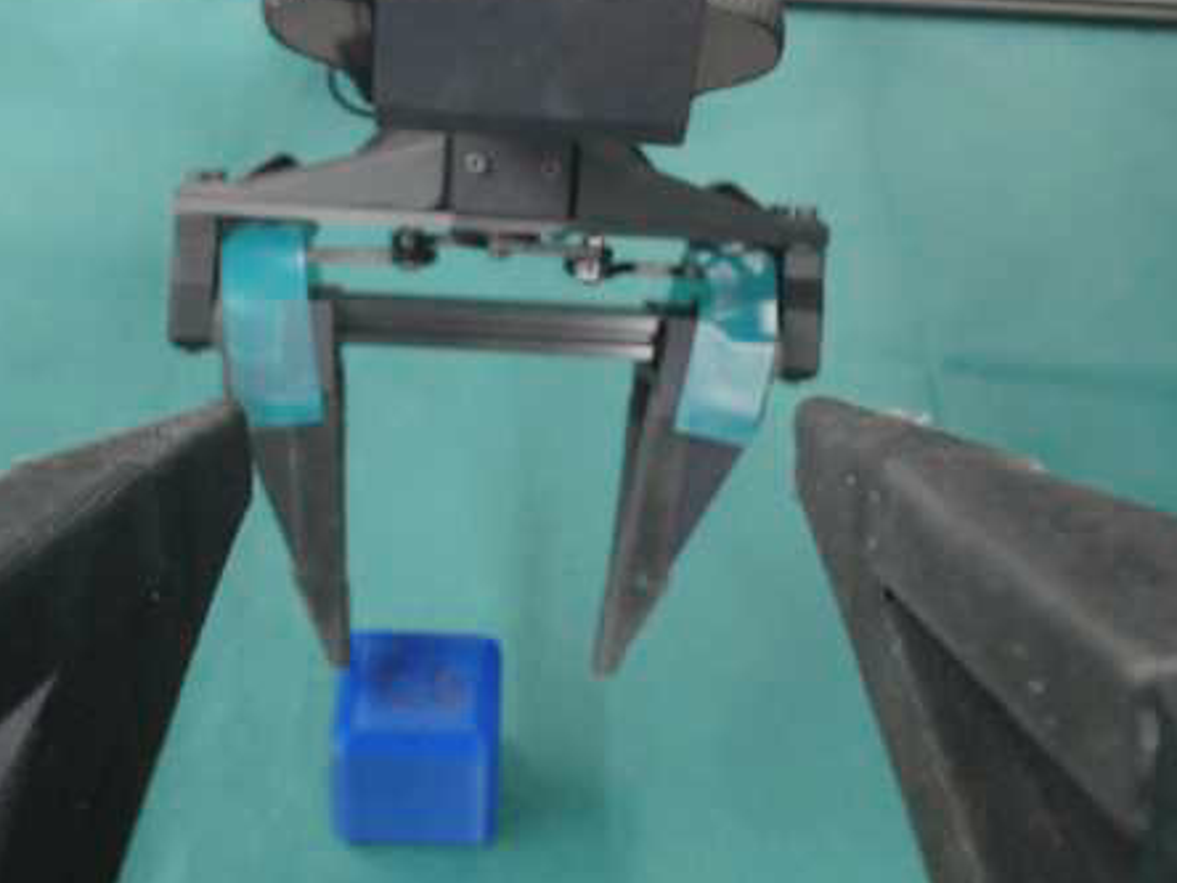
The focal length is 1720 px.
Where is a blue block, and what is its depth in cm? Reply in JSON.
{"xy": [417, 719], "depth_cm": 40.6}
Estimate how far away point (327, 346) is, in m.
0.334
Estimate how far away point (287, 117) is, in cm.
66.7
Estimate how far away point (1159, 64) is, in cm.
74.9
